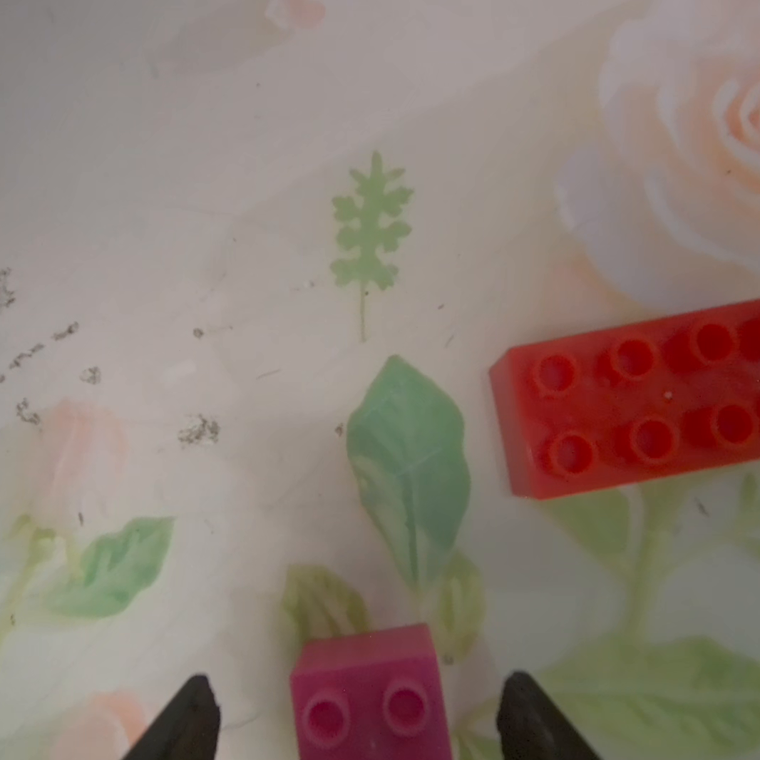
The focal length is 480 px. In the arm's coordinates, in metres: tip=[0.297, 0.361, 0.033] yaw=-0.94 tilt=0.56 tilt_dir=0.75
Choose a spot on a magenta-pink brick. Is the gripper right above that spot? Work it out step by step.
Magenta-pink brick: pixel (367, 679)
Going straight down, the gripper lands at: (360, 691)
Gap right in the picture ≈ 0.001 m
Gap up in the picture ≈ 0.002 m
Picture right, in the arm's axes = (cos(yaw), sin(yaw)) = (cos(-0.94), sin(-0.94)) = (0.590, -0.808)
Picture up, in the arm's axes = (-sin(yaw), cos(yaw)) = (0.808, 0.590)
Move = gap right * picture right + gap up * picture up = 0.001 * (0.590, -0.808) + 0.002 * (0.808, 0.590) = (0.002, 0.000) m
Target = tip + move = (0.297, 0.361) + (0.002, 0.000) = (0.299, 0.361) m
Distance to move = sqrt(0.002^2 + 0.000^2) = 0.002 m
Lined up (within 0.02 m)? 0.002 < 0.02, so yes
